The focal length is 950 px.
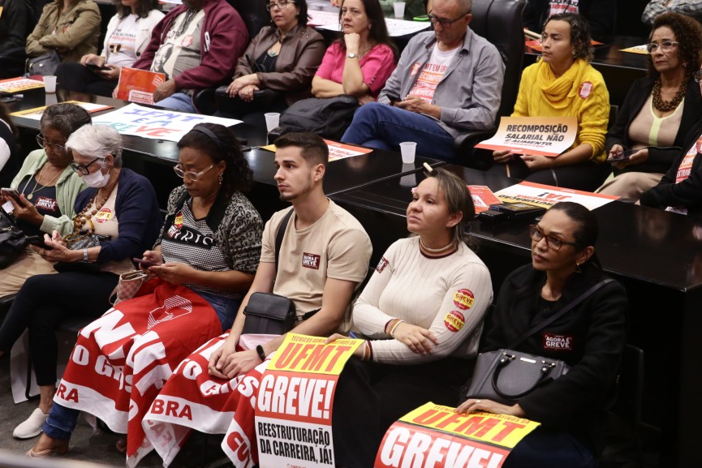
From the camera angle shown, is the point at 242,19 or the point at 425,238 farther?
the point at 242,19

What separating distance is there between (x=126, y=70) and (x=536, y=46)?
94.9 inches

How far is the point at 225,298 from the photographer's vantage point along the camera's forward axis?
11.2 feet

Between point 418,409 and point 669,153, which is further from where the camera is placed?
point 669,153

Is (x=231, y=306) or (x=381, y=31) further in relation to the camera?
(x=381, y=31)

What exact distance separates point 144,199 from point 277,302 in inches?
35.3

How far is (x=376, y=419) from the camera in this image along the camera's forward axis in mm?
2715

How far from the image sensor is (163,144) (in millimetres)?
4270

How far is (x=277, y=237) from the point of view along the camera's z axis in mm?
3255

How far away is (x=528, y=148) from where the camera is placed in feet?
13.7

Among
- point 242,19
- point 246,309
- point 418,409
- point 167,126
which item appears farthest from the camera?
point 242,19

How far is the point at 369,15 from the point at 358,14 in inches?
2.9

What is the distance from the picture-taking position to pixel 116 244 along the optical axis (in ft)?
11.8

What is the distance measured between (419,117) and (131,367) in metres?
1.87

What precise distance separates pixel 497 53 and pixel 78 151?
2.01 metres

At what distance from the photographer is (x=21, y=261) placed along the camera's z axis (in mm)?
3855

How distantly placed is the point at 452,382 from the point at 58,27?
502cm

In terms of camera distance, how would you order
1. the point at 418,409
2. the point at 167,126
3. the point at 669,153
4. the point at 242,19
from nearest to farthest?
the point at 418,409 → the point at 669,153 → the point at 167,126 → the point at 242,19

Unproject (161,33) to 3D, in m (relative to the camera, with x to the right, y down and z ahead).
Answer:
(-1.24, -1.31, 6.22)

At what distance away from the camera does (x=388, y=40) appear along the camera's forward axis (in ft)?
16.5

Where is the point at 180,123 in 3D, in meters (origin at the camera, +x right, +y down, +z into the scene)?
(-0.84, -0.54, 4.68)

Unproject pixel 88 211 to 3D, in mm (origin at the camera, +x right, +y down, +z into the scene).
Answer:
(-1036, -90, 3745)

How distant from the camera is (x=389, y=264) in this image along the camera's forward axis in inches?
118
